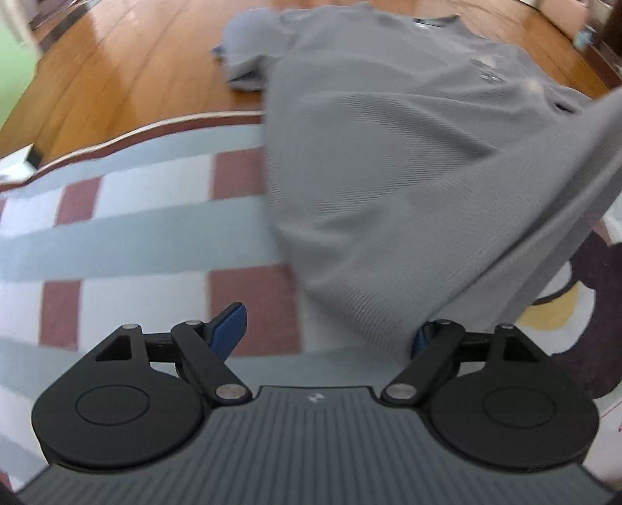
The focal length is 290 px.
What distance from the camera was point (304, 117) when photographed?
0.25 metres

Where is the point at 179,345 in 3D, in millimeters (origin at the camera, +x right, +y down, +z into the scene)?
(-44, 30, 82)

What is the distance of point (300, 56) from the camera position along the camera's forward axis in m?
0.29

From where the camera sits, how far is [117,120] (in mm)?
266

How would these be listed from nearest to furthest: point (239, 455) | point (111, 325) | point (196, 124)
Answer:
point (239, 455)
point (111, 325)
point (196, 124)

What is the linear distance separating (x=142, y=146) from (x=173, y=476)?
0.30 metres

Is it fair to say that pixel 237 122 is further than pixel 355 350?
Yes

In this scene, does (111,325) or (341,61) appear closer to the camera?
(111,325)

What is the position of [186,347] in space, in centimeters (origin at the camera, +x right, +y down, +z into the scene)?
(-4.1, 3.0, 8.1)

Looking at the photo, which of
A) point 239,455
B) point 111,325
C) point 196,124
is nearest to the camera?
point 239,455

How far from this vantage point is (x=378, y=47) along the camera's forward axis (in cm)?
31.5

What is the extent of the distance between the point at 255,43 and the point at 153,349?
38.5 centimetres

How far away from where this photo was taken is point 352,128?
0.797 feet

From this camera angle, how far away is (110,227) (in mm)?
216

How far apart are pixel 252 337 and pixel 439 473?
0.545ft

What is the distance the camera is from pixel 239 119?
26.0 cm

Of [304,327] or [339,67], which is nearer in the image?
[304,327]

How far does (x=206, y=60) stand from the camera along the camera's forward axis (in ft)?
1.00

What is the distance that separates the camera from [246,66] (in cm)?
28.3

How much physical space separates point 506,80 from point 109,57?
0.69 metres

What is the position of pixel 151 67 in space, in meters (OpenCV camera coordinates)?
(-0.242, -0.273, 0.306)

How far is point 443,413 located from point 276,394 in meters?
0.04

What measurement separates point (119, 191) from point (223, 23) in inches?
13.69
